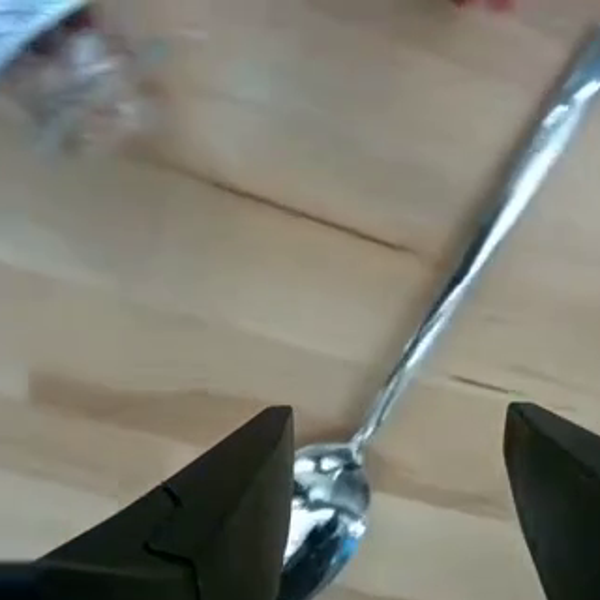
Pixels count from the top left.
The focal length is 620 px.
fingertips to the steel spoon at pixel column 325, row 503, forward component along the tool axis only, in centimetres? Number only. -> 7.0
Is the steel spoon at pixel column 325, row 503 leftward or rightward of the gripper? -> left
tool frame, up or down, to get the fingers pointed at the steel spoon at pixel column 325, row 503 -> down
